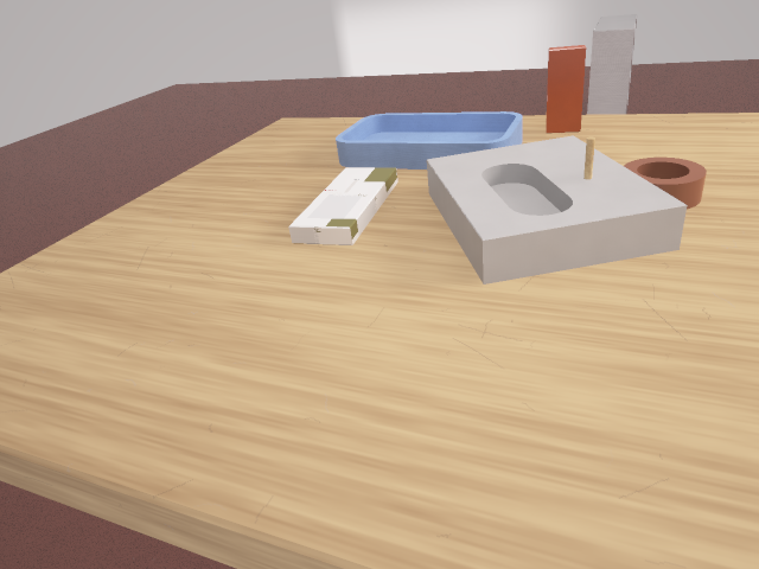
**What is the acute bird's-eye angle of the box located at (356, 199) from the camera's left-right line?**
73 deg

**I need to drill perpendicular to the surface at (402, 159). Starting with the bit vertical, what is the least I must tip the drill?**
90 deg

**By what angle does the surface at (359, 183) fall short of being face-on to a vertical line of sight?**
0 deg

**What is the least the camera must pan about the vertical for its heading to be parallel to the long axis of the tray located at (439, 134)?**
63 deg

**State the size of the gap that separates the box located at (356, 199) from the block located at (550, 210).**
3 cm

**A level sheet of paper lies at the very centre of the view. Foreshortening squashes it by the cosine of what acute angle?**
59 deg

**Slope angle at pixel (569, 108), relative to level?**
90 deg

